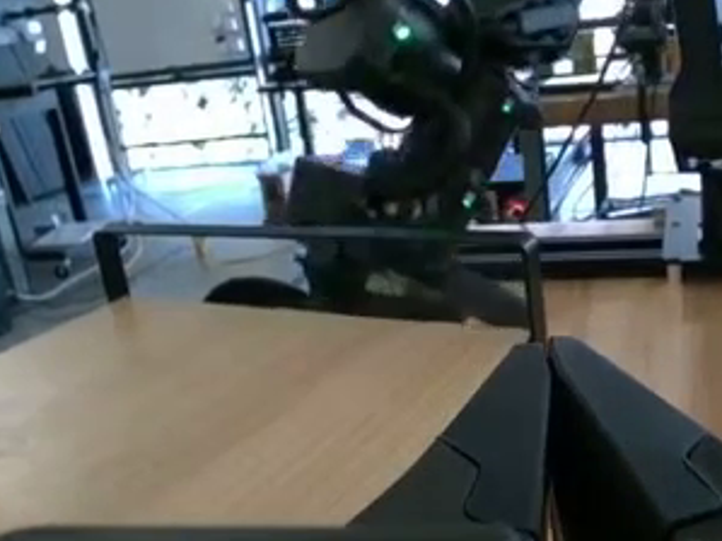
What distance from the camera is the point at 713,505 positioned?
0.059m

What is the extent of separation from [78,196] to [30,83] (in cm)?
59.7

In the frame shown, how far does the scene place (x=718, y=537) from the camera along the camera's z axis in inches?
2.12

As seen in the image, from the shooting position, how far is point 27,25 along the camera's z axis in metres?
4.408

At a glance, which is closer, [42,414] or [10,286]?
[42,414]

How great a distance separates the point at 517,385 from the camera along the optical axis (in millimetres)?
88

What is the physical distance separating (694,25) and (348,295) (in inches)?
14.67

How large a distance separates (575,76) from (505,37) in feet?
6.034

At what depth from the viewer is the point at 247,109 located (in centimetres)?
444.1

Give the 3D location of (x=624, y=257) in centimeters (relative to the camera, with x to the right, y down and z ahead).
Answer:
(23.9, -1.2, 68.3)

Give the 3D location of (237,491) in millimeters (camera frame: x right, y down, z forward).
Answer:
(-28, 52, 194)

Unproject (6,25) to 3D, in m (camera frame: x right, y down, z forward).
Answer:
(-1.837, -1.293, 4.320)

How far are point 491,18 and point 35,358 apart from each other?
0.919 feet

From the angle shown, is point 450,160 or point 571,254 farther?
point 571,254

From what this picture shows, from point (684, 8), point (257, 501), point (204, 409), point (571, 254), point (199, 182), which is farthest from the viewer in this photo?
point (199, 182)

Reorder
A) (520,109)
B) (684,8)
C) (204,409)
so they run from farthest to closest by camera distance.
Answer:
(684,8) → (520,109) → (204,409)

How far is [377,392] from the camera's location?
0.231 metres

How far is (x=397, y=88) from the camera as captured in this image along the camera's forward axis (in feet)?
1.316

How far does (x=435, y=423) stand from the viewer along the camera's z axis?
0.208 m

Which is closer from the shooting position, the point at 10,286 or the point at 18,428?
the point at 18,428

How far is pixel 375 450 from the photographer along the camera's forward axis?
20.1 cm

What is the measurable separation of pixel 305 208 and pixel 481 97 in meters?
0.115

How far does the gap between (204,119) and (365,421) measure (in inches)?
177.83
